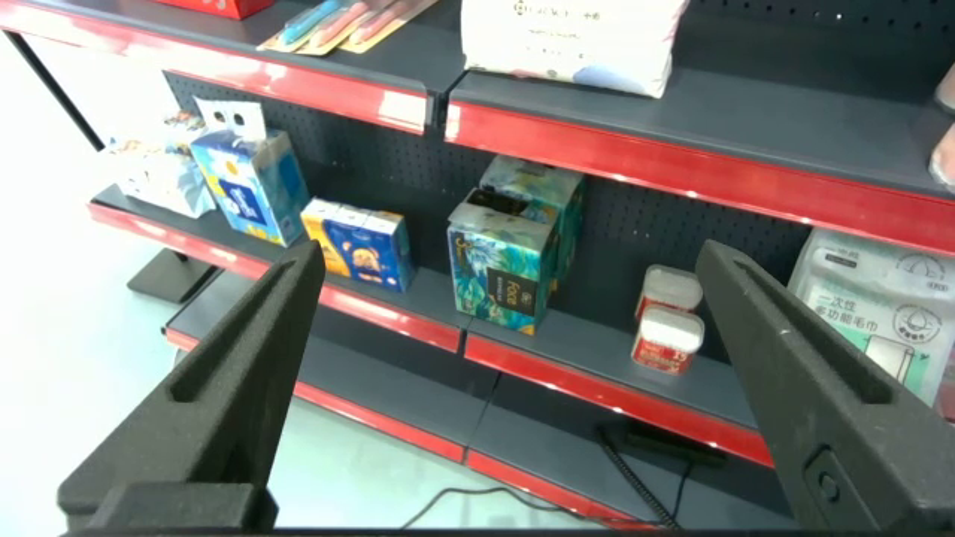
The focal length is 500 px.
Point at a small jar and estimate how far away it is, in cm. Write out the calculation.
Location: (667, 343)
Opposite edges: (660, 371), (677, 310)
Apparent span = √((677 - 660)² + (371 - 310)²) = 63 px
Real span ≈ 8.9 cm
Depth = focal length × real span / apparent span = 500 × 8.9 / 63 = 70.6 cm
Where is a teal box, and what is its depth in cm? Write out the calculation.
Location: (249, 169)
Opposite edges: (237, 134), (274, 241)
Apparent span = √((274 - 237)² + (241 - 134)²) = 113 px
Real span ≈ 17.7 cm
Depth = focal length × real span / apparent span = 500 × 17.7 / 113 = 78.3 cm
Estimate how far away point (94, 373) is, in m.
1.195
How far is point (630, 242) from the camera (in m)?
0.830
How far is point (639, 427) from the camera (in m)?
1.000
